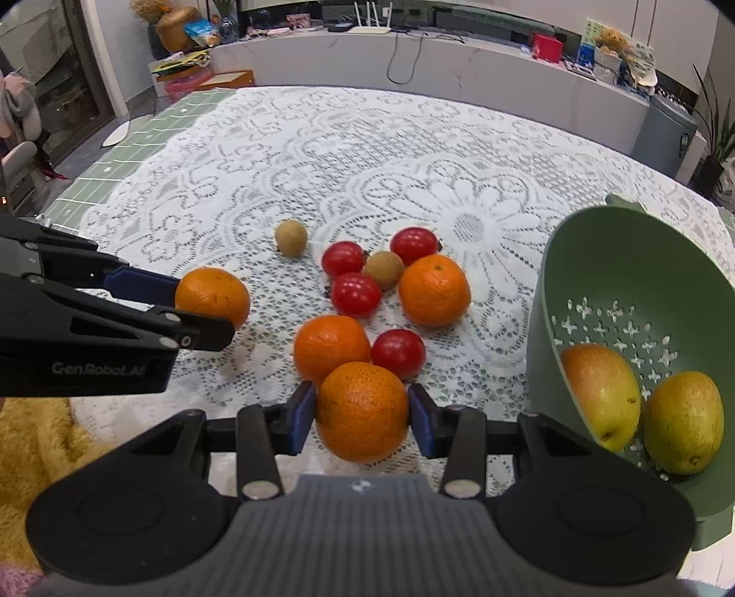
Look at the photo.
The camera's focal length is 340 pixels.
> How far into the scene is the green colander at (611, 257), counting from the camera?
A. 7.7 inches
B. 11.1 inches
A
> How far is the surface at (318, 380) from where the picture was taken?
A. 7.2 inches
B. 3.2 inches
C. 2.2 inches
D. 4.8 inches
A
> What's the range from the camera to the surface at (404, 458)?
A. 2.4 inches
B. 4.1 inches
C. 12.0 inches
D. 7.0 inches
D
